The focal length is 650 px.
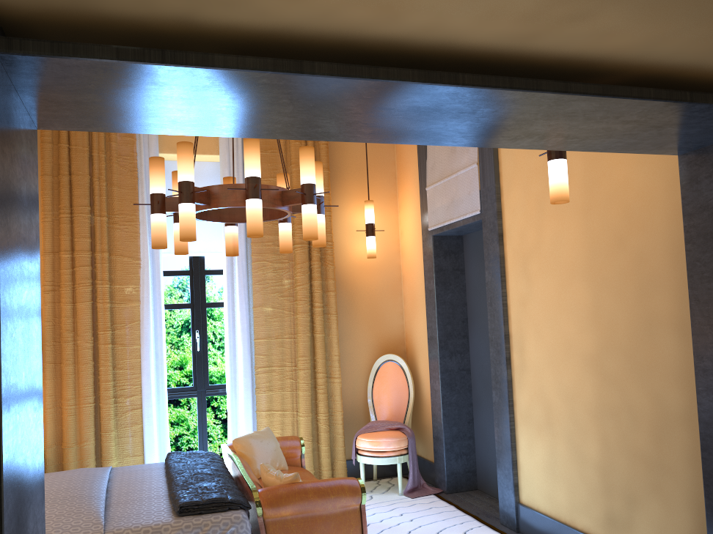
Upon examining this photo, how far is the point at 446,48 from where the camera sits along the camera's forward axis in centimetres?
175

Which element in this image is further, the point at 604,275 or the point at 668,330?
the point at 604,275

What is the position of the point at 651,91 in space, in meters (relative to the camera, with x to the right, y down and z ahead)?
(0.89, -0.53, 1.98)

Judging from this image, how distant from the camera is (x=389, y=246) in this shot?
6255mm

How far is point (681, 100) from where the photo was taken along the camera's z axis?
6.62 feet

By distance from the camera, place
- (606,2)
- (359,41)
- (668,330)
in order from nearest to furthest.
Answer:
(606,2)
(359,41)
(668,330)

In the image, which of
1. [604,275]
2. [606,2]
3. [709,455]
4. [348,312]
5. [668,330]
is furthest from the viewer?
[348,312]

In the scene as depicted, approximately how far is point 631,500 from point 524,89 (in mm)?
2467

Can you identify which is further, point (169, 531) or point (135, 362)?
point (135, 362)

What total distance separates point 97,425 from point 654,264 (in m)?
4.27

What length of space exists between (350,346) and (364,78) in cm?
452

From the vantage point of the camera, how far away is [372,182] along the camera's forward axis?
20.5ft

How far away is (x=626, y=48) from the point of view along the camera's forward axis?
181cm

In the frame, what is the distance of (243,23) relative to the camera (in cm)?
155

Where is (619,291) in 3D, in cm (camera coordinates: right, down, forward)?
(138, 13, 341)

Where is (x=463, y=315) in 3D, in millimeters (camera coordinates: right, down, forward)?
(916, 413, 5539)

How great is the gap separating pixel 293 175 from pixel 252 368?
1.75 m

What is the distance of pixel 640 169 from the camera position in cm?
326

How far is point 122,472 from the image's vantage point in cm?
428

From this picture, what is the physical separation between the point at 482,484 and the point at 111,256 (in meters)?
3.59

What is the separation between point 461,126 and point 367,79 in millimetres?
560

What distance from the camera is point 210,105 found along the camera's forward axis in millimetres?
1837

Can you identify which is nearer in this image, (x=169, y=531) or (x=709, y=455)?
(x=709, y=455)
